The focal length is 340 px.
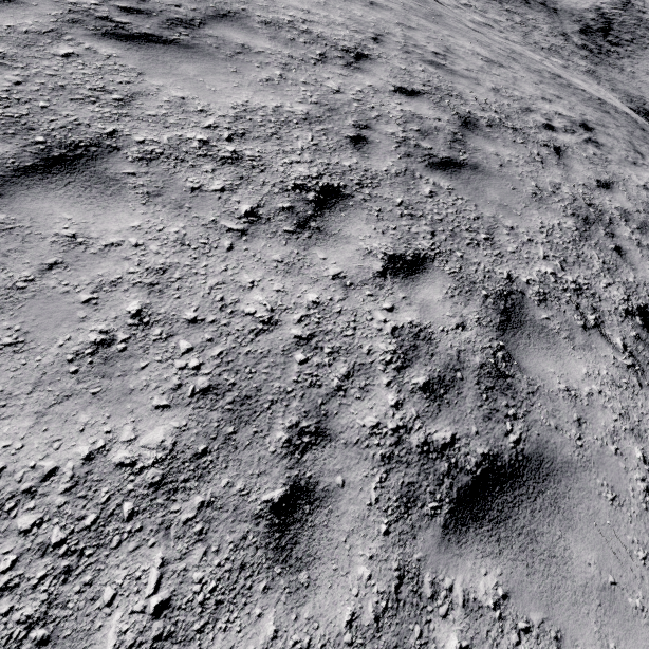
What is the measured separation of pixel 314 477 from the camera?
6.40 ft

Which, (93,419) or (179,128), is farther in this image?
(179,128)

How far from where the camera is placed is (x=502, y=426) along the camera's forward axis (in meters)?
2.56

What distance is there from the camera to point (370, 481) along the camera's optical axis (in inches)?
80.2

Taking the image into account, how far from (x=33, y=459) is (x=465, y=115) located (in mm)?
7206

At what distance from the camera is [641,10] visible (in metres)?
71.2

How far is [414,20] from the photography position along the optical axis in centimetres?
882

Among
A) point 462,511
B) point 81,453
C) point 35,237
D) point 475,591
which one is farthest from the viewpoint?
point 35,237

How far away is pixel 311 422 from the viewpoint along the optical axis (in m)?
2.12

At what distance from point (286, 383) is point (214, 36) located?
5088 mm

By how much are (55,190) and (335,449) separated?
2.74 m

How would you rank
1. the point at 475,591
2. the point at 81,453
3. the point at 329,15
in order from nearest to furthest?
1. the point at 81,453
2. the point at 475,591
3. the point at 329,15

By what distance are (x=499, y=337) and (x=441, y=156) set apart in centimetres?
296

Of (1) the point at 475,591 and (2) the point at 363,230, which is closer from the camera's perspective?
(1) the point at 475,591

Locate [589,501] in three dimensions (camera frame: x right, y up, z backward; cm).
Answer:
(192, -129, -245)

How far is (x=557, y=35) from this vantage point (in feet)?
154

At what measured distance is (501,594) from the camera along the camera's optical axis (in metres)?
1.93

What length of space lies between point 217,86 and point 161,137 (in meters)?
1.33

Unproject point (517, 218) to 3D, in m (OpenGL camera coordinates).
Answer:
(2.55, 1.40, -4.50)

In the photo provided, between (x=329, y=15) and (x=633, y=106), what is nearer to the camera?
(x=329, y=15)

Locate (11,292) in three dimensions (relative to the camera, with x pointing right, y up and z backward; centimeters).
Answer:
(-187, 19, -201)

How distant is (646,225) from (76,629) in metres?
8.51

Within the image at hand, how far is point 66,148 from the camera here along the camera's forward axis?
277cm
